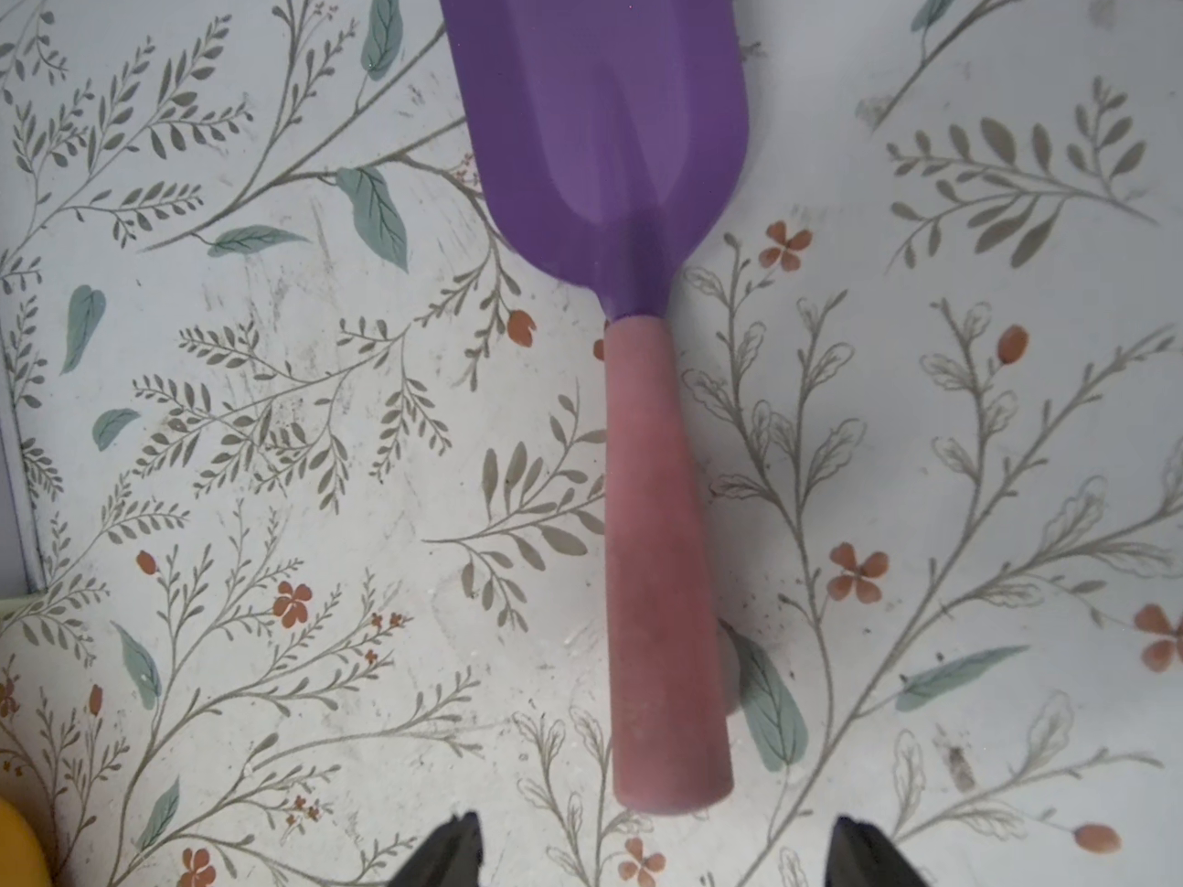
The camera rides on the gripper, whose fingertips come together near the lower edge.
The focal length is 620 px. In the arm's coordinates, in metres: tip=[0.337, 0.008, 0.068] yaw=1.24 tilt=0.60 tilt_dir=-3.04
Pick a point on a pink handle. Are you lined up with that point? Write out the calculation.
Pink handle: pixel (666, 693)
Going straight down, the gripper lands at: (706, 789)
Error right in the picture ≈ -0.008 m
Error up in the picture ≈ 0.017 m
Picture right, in the arm's axes = (cos(yaw), sin(yaw)) = (cos(1.24), sin(1.24)) = (0.325, 0.946)
Picture up, in the arm's axes = (-sin(yaw), cos(yaw)) = (-0.946, 0.325)
Move = error right × picture right + error up × picture up = -0.008 × (0.325, 0.946) + 0.017 × (-0.946, 0.325) = (-0.019, -0.002) m
New position = tip + move = (0.337, 0.008) + (-0.019, -0.002) = (0.318, 0.006) m
Length of the move = √((-0.019)² + (-0.002)²) = 0.019 m
Lined up (within 0.02 m)? 0.019 < 0.02, so yes
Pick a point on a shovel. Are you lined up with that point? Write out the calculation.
Shovel: pixel (600, 69)
Going straight down, the gripper lands at: (706, 789)
Error right in the picture ≈ -0.031 m
Error up in the picture ≈ 0.157 m
Picture right, in the arm's axes = (cos(yaw), sin(yaw)) = (cos(1.24), sin(1.24)) = (0.325, 0.946)
Picture up, in the arm's axes = (-sin(yaw), cos(yaw)) = (-0.946, 0.325)
Move = error right × picture right + error up × picture up = -0.031 × (0.325, 0.946) + 0.157 × (-0.946, 0.325) = (-0.159, 0.022) m
New position = tip + move = (0.337, 0.008) + (-0.159, 0.022) = (0.178, 0.030) m
Length of the move = √((-0.159)² + 0.022²) = 0.161 m
Lined up (within 0.02 m)? 0.161 ≥ 0.02, so no
